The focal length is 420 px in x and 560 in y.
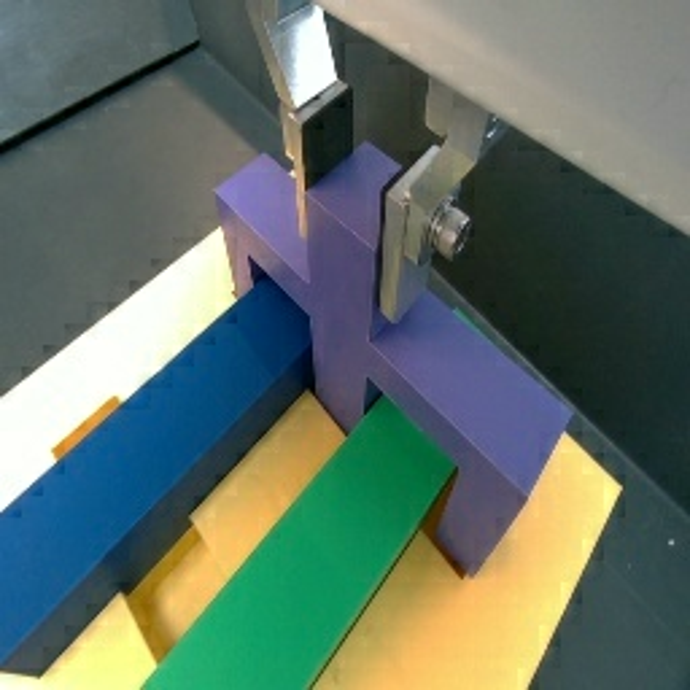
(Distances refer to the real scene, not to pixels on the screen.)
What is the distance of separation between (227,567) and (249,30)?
33.6 cm

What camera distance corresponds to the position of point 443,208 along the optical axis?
11.2 cm

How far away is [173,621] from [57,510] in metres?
0.06

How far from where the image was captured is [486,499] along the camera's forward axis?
5.57 inches

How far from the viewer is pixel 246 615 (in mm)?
142

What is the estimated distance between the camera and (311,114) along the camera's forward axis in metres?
0.13

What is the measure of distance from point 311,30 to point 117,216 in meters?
0.26

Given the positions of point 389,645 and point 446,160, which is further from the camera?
point 389,645

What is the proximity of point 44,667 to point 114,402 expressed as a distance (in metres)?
0.08

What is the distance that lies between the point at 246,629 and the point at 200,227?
9.62 inches

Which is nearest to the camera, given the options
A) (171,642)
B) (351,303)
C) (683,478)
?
(351,303)

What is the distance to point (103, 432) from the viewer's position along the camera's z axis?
0.17 meters

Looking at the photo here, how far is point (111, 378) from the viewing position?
0.21 meters

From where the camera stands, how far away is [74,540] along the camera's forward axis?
0.15m

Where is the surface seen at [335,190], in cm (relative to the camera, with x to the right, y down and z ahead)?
(-0.1, -3.8, 13.8)

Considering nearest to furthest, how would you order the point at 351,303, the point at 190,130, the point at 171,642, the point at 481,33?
the point at 481,33, the point at 351,303, the point at 171,642, the point at 190,130

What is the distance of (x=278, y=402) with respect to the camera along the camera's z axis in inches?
7.58

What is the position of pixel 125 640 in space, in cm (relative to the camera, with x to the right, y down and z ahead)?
(-8.2, 8.5, 16.0)

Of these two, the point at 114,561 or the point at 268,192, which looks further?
the point at 268,192

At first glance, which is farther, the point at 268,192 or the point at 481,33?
the point at 268,192

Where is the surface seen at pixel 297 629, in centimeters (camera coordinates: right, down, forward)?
(-1.3, 7.2, 14.1)

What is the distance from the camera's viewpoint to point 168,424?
16.9 cm

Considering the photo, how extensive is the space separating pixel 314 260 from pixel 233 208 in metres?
0.05
